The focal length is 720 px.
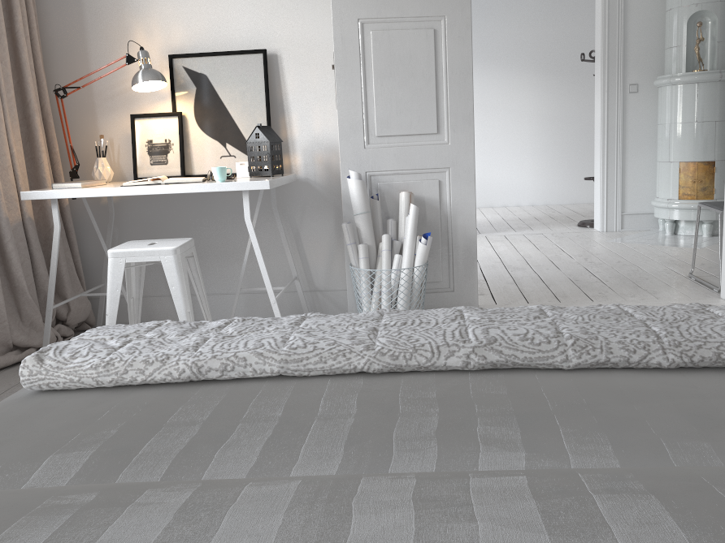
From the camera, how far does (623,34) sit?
6280 millimetres

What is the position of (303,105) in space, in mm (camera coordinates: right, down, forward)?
(-296, -838, 3633)

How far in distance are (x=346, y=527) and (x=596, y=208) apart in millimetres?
6536

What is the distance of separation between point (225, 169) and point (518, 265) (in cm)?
268

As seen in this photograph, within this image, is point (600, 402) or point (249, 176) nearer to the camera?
point (600, 402)

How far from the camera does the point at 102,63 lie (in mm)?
3681

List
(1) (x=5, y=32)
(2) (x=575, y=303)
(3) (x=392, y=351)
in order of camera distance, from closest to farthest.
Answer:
(3) (x=392, y=351) → (1) (x=5, y=32) → (2) (x=575, y=303)

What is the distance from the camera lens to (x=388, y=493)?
635mm

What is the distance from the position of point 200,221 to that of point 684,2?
441 cm

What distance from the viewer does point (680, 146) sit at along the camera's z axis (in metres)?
5.91

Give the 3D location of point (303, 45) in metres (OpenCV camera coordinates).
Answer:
(-0.29, -1.12, 3.58)

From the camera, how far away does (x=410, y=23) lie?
11.3 ft

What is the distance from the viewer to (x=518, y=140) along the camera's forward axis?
9214 millimetres

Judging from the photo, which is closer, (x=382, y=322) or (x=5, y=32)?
(x=382, y=322)

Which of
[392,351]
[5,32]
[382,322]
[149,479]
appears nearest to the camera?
[149,479]

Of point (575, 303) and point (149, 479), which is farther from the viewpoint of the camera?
point (575, 303)

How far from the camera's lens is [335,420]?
3.10ft

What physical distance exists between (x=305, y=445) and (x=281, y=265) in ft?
9.66

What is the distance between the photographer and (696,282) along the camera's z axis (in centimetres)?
427

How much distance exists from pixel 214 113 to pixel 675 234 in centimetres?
429

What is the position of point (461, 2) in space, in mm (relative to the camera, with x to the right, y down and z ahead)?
(470, -1283, 3423)

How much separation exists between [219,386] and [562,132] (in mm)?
8710

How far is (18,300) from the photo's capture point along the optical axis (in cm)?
330
